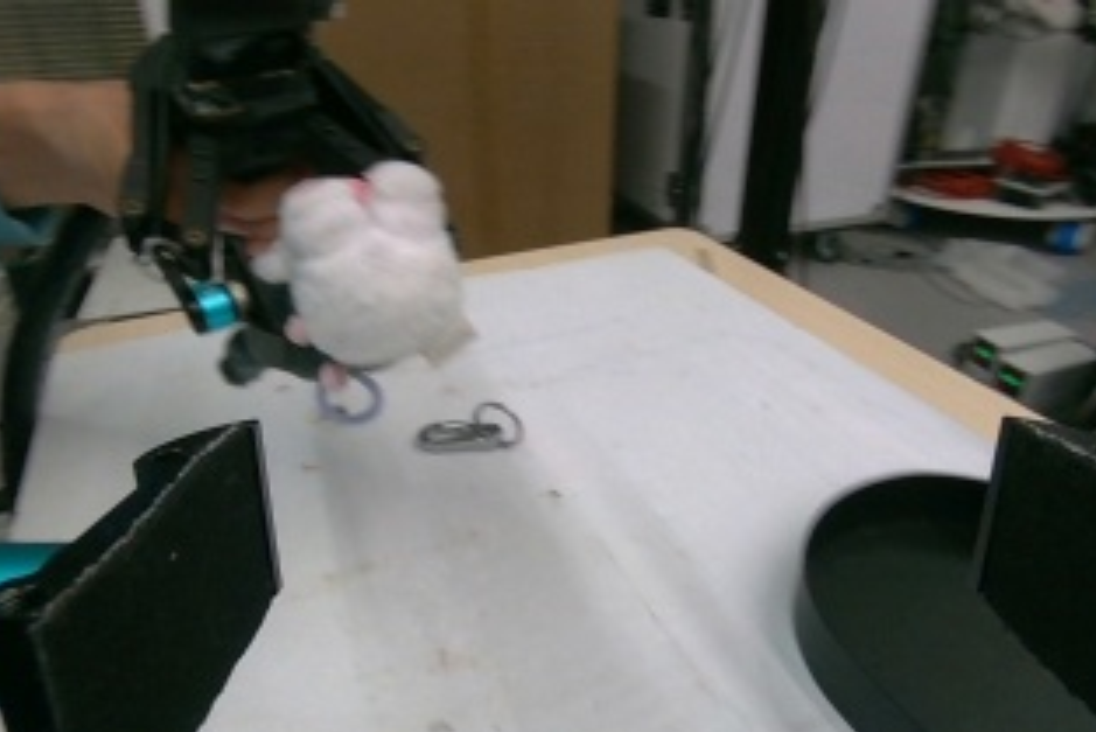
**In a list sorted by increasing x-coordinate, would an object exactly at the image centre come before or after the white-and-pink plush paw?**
after

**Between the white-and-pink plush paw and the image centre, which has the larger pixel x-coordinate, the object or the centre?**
the centre

